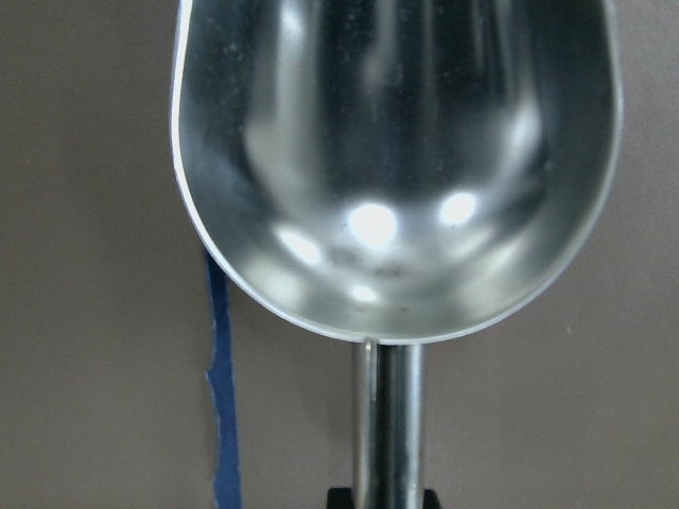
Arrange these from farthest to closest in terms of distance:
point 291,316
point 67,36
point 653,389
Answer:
point 653,389 → point 67,36 → point 291,316

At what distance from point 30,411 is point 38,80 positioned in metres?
0.12

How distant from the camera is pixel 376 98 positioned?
136 mm

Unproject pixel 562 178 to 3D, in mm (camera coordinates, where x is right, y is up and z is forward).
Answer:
(60, 20, 132)

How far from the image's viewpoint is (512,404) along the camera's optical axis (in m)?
0.18

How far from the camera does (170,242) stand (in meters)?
0.16

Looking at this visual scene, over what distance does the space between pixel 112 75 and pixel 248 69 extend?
0.05m

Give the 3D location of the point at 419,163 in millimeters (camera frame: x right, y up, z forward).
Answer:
(22, 25, 136)

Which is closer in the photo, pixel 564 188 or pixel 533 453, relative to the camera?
pixel 564 188

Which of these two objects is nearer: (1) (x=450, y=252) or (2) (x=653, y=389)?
(1) (x=450, y=252)

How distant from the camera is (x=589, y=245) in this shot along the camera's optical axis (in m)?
0.17

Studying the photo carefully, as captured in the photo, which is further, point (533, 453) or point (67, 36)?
point (533, 453)

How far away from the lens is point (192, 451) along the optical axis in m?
0.18

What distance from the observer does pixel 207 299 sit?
16.8cm

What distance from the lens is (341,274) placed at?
0.13m

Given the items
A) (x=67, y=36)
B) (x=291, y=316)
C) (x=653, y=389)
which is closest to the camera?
(x=291, y=316)

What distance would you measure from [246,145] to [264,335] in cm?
7.0

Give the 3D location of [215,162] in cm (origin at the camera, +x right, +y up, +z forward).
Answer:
(-3.2, 2.3, 12.7)

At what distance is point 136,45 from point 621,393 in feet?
0.67

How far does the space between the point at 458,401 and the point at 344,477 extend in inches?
2.04

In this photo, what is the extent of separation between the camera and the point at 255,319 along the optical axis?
17.0 cm

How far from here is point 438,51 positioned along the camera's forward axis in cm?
13.3

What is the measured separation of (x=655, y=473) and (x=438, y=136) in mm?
160
